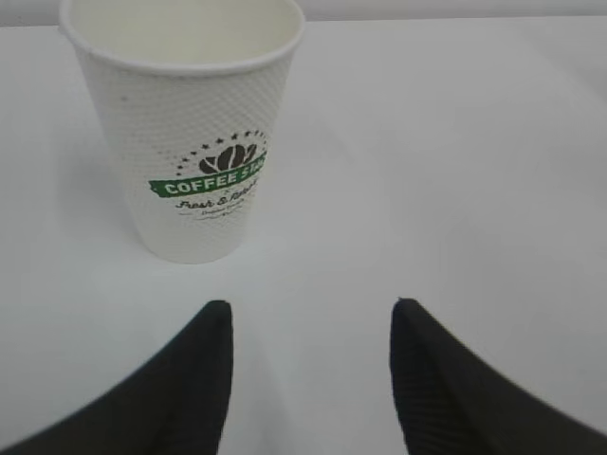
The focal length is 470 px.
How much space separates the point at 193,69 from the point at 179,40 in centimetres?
8.2

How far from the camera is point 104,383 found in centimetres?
18.8

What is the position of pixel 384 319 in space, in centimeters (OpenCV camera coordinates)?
(4.0, 5.3, 23.0)

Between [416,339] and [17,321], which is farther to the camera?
[17,321]

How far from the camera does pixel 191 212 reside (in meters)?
0.20

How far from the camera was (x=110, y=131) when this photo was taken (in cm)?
17.3

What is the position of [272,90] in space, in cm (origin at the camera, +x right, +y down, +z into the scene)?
(-1.1, -4.5, 17.3)

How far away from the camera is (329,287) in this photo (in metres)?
0.24

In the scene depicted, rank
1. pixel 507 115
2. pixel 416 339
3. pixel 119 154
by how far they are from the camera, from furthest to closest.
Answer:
pixel 507 115, pixel 119 154, pixel 416 339

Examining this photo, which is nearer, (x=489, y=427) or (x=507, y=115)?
(x=489, y=427)

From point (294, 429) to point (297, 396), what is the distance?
0.01 m

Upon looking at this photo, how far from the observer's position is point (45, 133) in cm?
28.5

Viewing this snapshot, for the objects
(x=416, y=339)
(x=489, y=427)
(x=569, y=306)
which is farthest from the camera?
(x=569, y=306)

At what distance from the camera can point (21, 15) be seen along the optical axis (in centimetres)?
37.6

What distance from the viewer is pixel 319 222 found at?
0.887ft

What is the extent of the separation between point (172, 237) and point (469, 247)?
16.9 centimetres

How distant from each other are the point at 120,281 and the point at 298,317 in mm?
86

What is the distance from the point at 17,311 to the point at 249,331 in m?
0.10

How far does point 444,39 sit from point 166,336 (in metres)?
0.41

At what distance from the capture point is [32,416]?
0.576ft

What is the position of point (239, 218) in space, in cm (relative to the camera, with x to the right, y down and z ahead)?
(-3.1, 0.3, 22.4)

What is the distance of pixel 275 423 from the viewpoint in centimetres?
18.8

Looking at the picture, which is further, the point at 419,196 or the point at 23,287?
the point at 419,196
